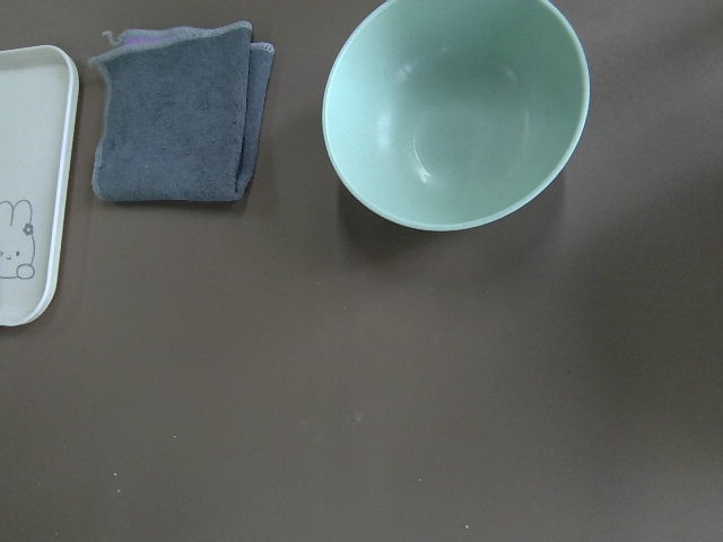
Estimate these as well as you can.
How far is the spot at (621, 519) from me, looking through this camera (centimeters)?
Roughly 27 centimeters.
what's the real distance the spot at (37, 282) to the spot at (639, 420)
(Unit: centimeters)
Roughly 42 centimeters.
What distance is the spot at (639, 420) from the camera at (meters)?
Roughly 0.27 meters.
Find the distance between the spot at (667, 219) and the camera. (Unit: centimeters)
Roughly 28 centimeters.
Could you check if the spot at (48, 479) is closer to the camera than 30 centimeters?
No.
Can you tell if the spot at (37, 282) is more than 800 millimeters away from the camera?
No.
